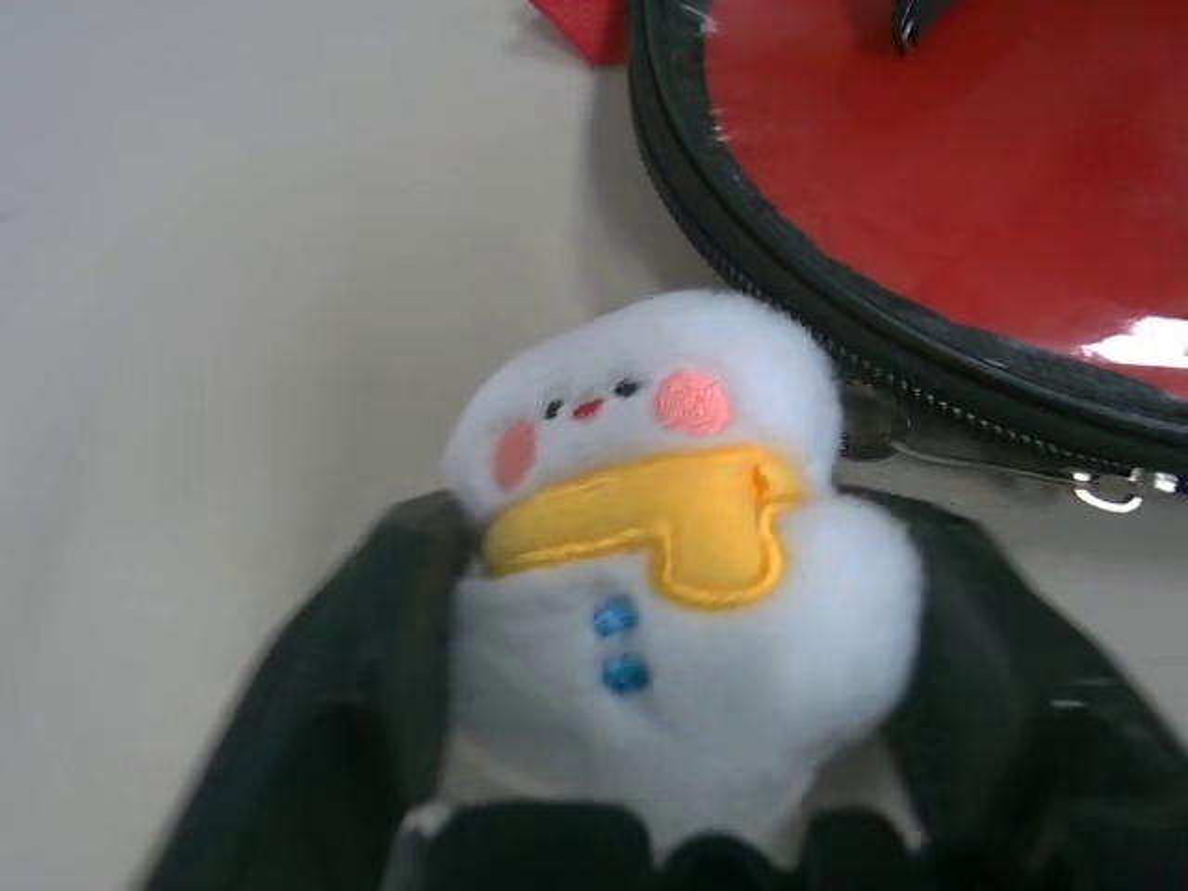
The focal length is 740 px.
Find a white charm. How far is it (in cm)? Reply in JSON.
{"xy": [661, 559], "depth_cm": 7.3}
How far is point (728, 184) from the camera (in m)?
0.11
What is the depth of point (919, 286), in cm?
9.9
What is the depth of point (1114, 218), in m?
0.10
